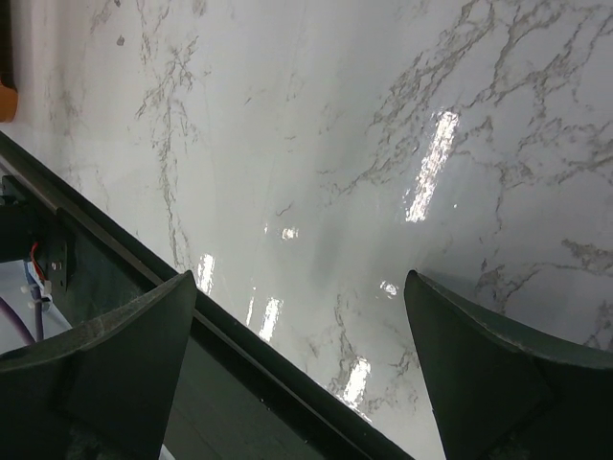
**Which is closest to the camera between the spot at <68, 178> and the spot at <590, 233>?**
spot at <590, 233>

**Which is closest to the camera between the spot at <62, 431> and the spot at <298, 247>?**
spot at <62, 431>

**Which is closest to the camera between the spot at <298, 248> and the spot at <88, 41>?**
spot at <298, 248>

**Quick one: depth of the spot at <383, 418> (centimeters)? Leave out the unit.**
17.1

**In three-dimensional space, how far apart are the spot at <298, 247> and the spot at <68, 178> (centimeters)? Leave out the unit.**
29.1

